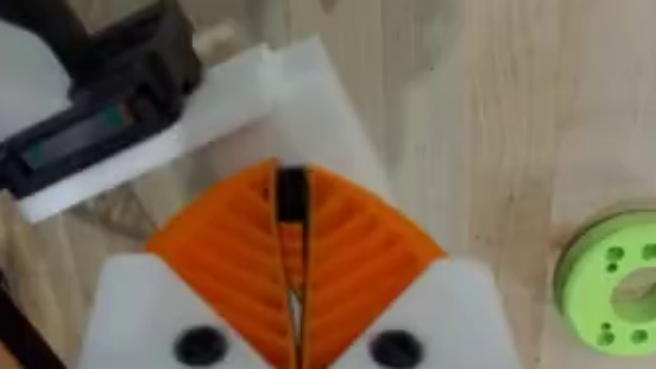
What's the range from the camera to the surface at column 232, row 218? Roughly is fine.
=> 7 in
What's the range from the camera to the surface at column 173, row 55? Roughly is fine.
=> 7 in
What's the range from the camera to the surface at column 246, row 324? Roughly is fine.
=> 6 in
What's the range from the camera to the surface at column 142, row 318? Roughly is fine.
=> 6 in
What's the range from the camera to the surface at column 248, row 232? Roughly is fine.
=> 7 in
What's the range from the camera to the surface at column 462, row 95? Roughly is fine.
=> 15 in
